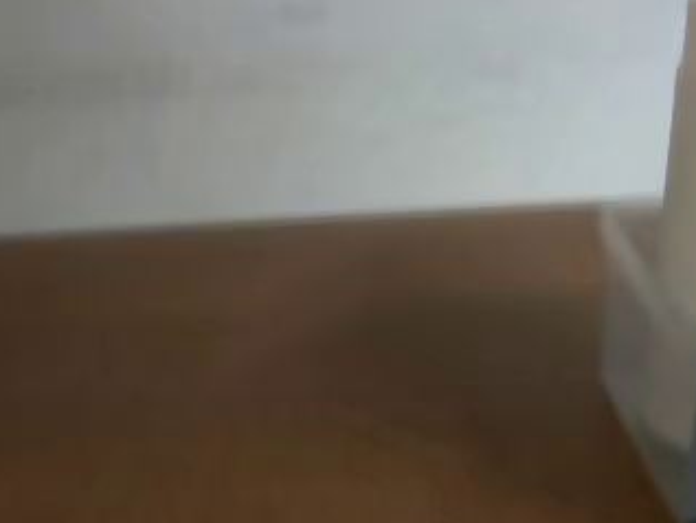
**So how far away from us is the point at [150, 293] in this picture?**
Approx. 52.4 centimeters

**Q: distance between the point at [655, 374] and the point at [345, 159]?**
Approx. 36.3 centimeters

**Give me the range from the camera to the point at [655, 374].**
Approx. 30.8 centimeters

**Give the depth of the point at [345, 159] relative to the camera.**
Approx. 61.6 centimeters

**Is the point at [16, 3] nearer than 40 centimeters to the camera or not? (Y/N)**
N

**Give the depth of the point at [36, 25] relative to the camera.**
Approx. 56.9 centimeters

